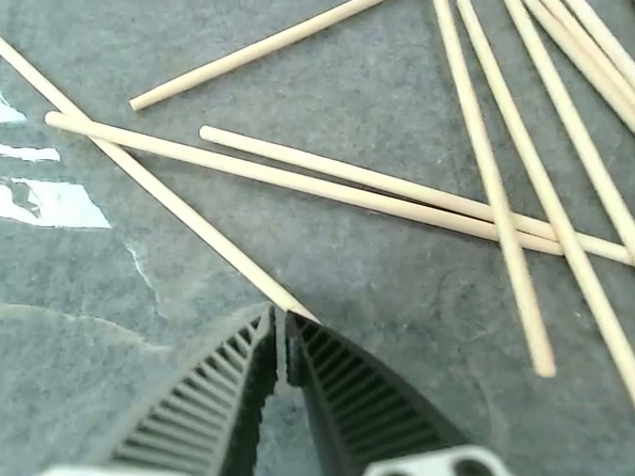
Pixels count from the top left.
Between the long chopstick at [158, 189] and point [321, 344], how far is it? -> 9.6 centimetres
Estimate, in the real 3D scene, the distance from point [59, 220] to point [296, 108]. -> 9.8 centimetres
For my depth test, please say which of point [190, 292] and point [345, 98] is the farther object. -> point [345, 98]
